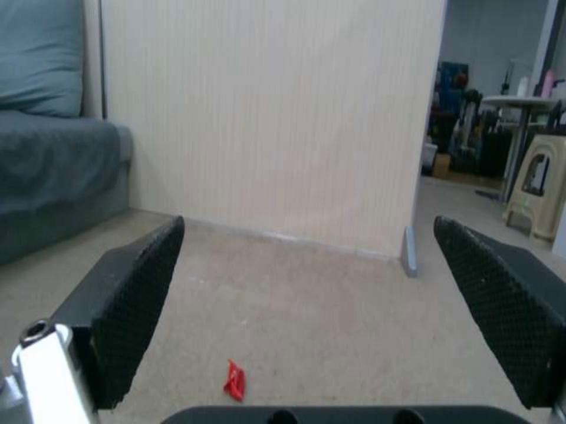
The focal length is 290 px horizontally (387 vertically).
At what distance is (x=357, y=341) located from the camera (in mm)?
684

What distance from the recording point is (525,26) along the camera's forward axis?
16.751 ft

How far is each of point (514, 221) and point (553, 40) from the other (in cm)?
362.7

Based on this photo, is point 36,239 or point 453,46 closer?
point 36,239

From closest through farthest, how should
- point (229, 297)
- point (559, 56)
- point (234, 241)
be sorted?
point (229, 297)
point (234, 241)
point (559, 56)

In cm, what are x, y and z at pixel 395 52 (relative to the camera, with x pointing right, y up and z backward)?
(41.0, 43.6, -102.8)

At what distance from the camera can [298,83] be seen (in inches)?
43.78

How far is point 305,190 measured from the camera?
3.950 feet

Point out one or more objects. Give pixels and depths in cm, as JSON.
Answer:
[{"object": "red scrap", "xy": [234, 380], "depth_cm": 53.7}, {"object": "beige stool", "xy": [540, 189], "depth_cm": 170.7}]

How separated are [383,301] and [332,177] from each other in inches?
17.64

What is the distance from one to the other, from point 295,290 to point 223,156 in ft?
1.91

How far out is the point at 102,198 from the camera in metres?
1.16

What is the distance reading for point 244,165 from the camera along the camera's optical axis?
122.3 centimetres

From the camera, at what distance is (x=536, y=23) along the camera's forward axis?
504.4 cm

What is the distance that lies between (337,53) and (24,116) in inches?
42.95

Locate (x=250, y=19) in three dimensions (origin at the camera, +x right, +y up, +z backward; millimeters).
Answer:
(-122, 554, -1087)

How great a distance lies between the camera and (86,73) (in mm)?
1229

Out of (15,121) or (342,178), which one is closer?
(15,121)
